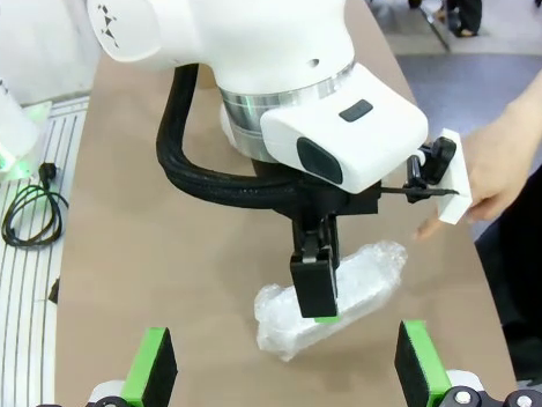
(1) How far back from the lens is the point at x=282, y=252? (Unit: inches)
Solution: about 22.2 inches
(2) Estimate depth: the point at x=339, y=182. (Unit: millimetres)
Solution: about 219 millimetres
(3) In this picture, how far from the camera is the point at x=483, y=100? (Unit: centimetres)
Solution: about 196.8 centimetres
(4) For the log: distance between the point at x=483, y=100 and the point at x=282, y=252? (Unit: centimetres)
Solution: about 188.2 centimetres
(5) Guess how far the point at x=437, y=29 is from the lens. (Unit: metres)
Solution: about 2.282 metres
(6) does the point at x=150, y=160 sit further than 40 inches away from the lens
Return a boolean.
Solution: false
